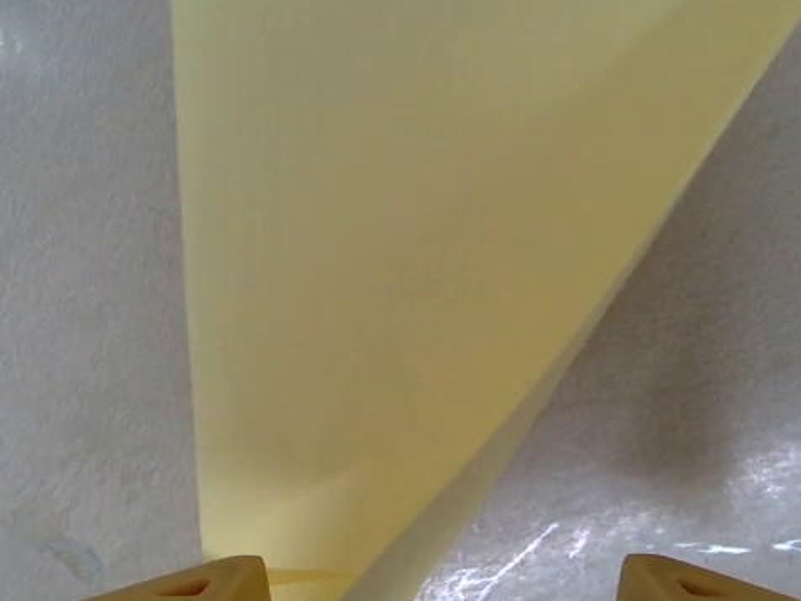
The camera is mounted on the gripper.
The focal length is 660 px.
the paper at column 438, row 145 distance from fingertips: 6.6 cm
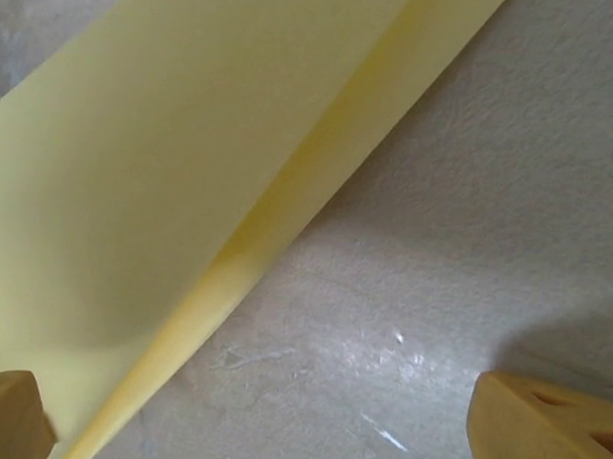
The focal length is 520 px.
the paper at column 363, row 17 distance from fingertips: 6.8 cm
